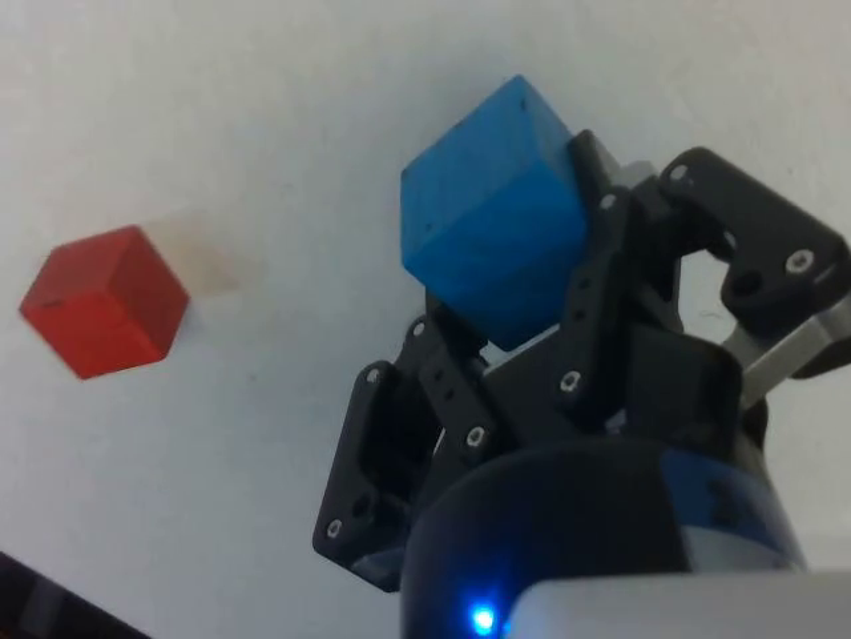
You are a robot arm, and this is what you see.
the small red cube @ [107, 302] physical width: 6.9cm
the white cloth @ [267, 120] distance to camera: 36.2cm
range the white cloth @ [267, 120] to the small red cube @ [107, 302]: 11.1cm
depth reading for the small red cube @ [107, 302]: 37.1cm
